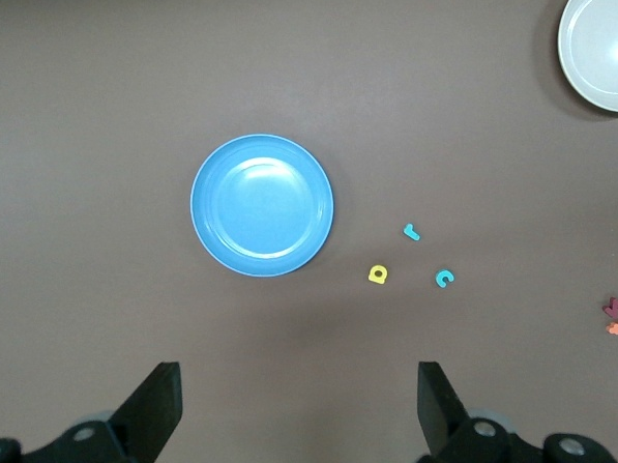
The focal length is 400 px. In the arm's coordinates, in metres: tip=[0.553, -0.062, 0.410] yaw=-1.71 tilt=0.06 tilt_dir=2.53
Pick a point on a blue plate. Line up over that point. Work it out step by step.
Blue plate: pixel (262, 204)
Going straight down, the gripper lands at: (327, 223)
Offset right in the image: about -0.092 m
Offset up in the image: about 0.025 m
Image right, in the arm's axes = (cos(yaw), sin(yaw)) = (cos(-1.71), sin(-1.71)) = (-0.139, -0.990)
Image up, in the arm's axes = (-sin(yaw), cos(yaw)) = (0.990, -0.139)
Move = offset right * image right + offset up * image up = -0.092 * (-0.139, -0.990) + 0.025 * (0.990, -0.139) = (0.038, 0.088) m
Goal = tip + move = (0.553, -0.062) + (0.038, 0.088) = (0.591, 0.026) m
Length of the move = sqrt(0.038^2 + 0.088^2) = 0.096 m
Already lined up (within 0.02 m)? 0.096 >= 0.02, so no
